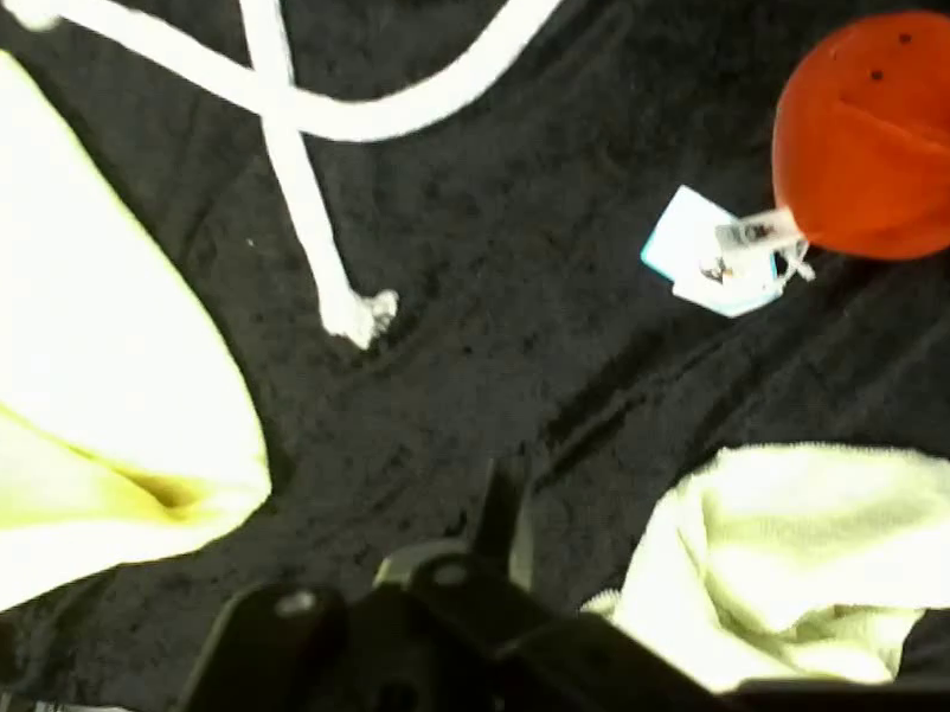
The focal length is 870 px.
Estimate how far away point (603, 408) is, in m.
0.363
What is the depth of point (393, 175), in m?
0.338
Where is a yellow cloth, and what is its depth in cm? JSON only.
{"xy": [55, 456], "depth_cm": 36.3}
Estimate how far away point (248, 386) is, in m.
0.371
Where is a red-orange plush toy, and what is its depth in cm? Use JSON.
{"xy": [897, 101], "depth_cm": 25.0}
